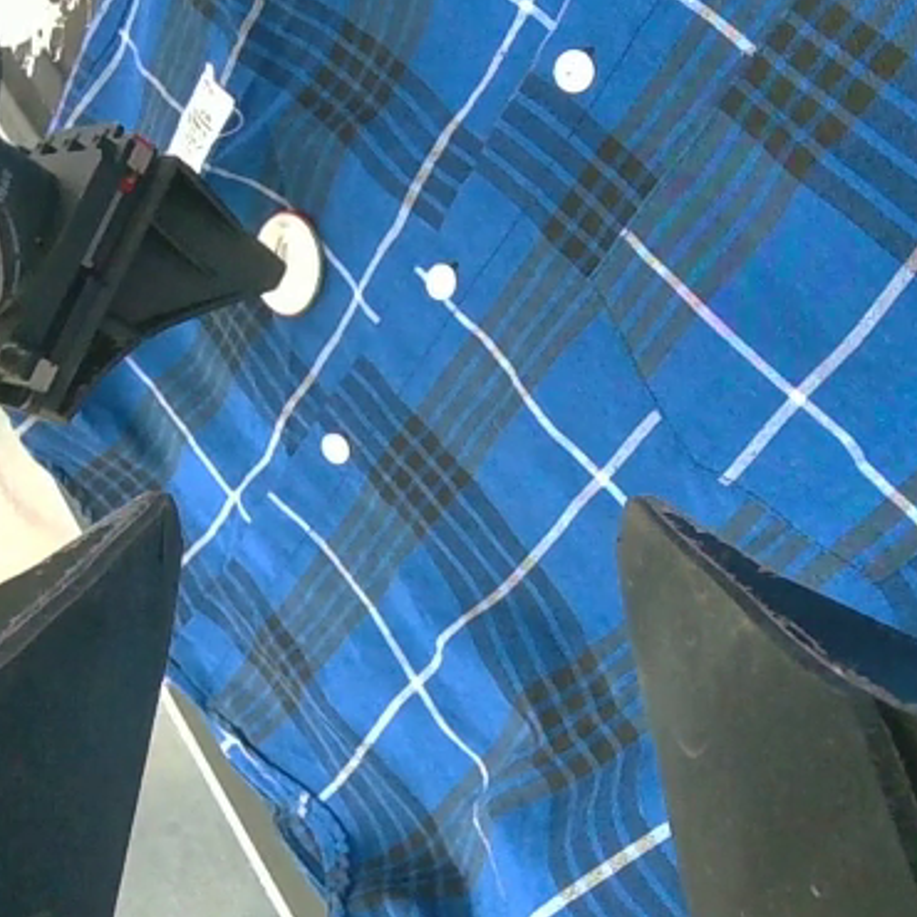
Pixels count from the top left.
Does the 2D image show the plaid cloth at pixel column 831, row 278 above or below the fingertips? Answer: above
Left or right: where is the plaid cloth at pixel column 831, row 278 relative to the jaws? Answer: right
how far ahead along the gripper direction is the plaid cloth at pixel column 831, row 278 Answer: 105 mm
